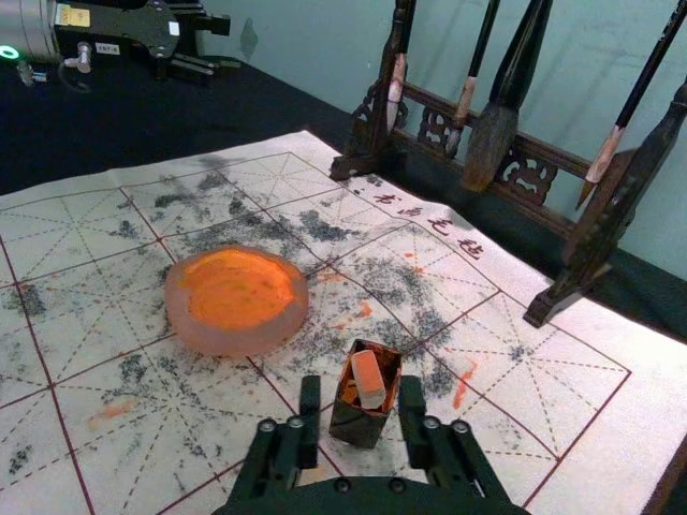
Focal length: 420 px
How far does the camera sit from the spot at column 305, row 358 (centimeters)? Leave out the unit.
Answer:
26.1
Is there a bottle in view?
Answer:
no
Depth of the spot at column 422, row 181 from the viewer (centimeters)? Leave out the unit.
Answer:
47.3
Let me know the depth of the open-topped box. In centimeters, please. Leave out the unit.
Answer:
20.5
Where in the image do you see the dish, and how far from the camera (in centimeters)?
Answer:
column 231, row 342, 25.3 cm
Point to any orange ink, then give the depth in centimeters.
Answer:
column 242, row 284, 29.2 cm
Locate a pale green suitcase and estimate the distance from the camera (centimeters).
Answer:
not found
